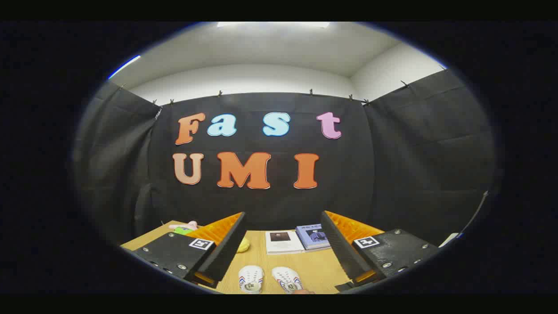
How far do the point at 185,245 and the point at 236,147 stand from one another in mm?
897

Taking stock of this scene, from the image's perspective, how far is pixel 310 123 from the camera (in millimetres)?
980

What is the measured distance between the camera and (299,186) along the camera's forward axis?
925mm

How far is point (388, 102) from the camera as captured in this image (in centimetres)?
84.3

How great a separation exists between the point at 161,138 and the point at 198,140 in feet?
1.231

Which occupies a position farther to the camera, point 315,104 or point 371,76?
point 371,76

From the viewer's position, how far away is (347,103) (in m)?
1.050

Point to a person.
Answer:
[302, 291]

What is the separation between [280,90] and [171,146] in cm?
141.2

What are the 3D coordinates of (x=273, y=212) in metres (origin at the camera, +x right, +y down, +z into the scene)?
(-0.041, 0.414, 0.894)

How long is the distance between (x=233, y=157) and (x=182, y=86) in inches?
63.97

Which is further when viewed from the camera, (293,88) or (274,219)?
(293,88)

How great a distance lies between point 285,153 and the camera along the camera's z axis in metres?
0.939

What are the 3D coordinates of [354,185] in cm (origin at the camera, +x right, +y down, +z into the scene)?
(55.7, 23.2, 95.3)

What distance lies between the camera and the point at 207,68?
5.020 ft

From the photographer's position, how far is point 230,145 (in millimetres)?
920

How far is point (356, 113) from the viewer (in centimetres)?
104.4
